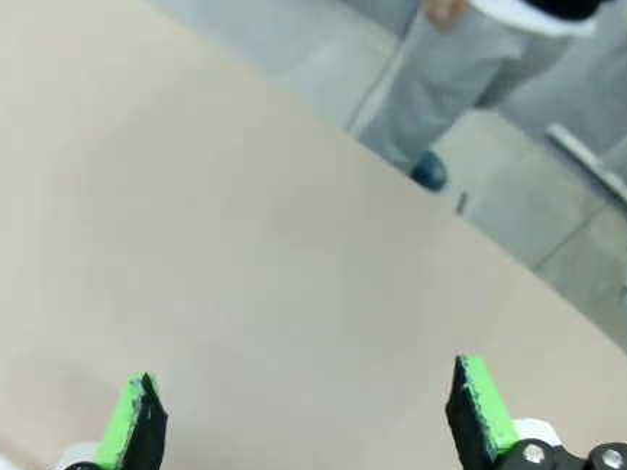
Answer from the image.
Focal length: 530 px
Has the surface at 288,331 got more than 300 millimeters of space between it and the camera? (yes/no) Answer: yes
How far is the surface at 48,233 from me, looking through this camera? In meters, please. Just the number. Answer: 0.394
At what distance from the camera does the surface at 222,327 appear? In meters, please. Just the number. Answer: 0.401
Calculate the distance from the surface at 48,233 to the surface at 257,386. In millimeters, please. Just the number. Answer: 211
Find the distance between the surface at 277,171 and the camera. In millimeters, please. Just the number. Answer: 467
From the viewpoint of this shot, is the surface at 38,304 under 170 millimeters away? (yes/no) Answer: no
